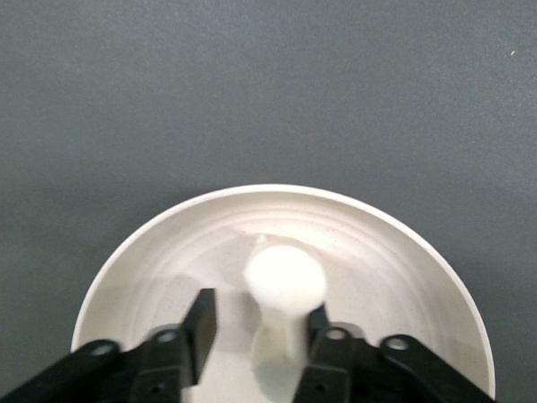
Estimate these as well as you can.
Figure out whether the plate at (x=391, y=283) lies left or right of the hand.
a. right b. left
a.
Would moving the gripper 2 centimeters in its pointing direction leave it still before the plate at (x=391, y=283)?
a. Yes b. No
b.
